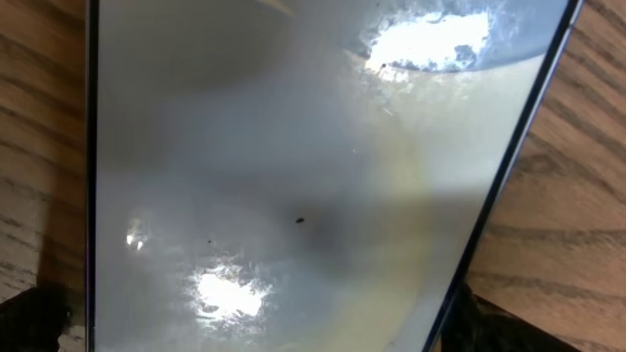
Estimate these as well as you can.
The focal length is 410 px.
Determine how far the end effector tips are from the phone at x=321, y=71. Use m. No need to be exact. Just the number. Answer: 0.06
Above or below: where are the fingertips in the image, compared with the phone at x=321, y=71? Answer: below
